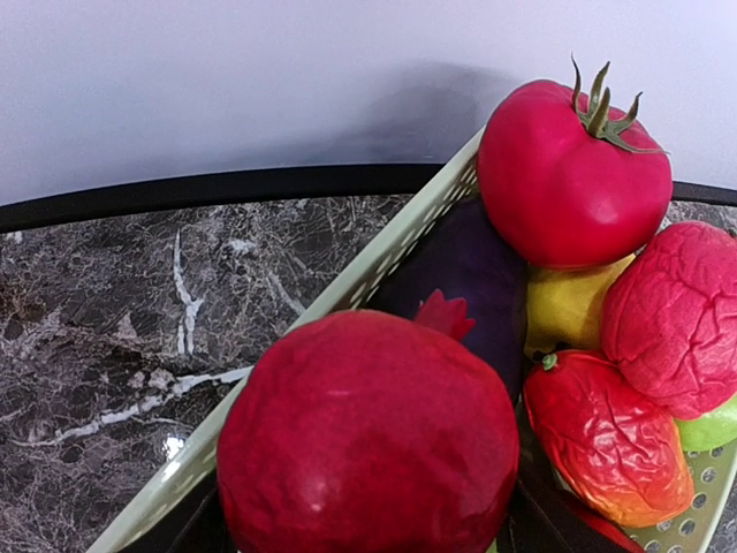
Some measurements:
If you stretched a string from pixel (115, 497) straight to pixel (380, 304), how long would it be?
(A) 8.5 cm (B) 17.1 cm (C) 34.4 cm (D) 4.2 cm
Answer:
(B) 17.1 cm
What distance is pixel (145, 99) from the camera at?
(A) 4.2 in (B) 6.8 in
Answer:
(B) 6.8 in
